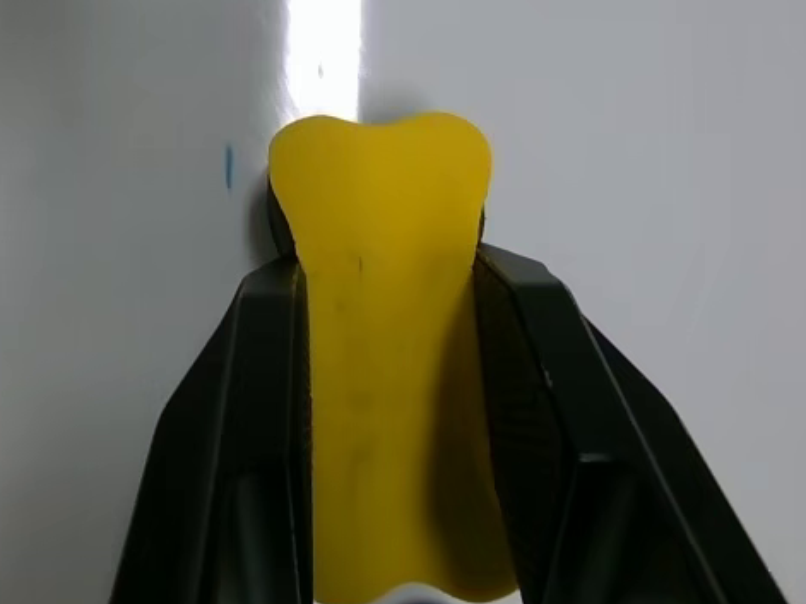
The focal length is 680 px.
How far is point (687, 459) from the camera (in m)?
0.063
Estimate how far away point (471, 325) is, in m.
0.092
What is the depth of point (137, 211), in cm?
11.5
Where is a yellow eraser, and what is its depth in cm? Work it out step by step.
Position in the image: (379, 319)
Opposite edges: (378, 125), (404, 581)
Size in pixels = √((404 − 378)² + (581 − 125)²) = 457 px
Actual size ≈ 6.1 cm
Depth = focal length × actual size ÷ size in pixels = 680 × 6.1 ÷ 457 = 9.1 cm
